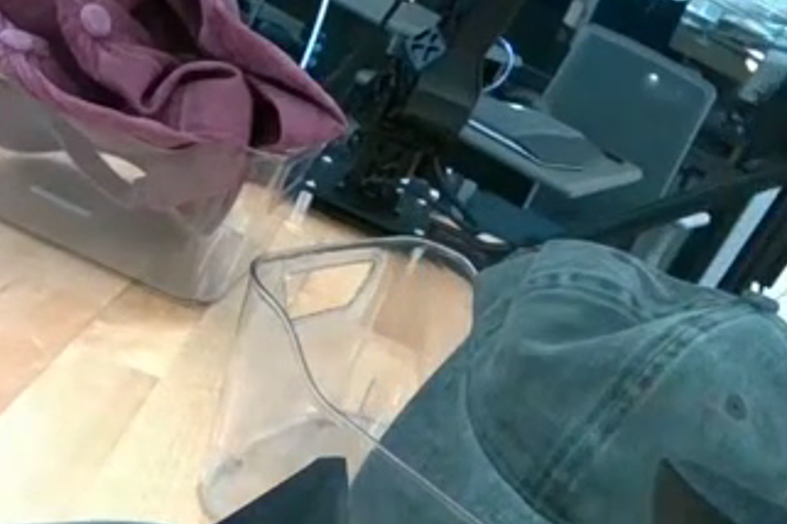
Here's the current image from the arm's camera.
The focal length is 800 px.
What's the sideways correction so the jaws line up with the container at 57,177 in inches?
left by 8.8
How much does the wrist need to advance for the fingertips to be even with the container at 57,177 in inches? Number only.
15.0
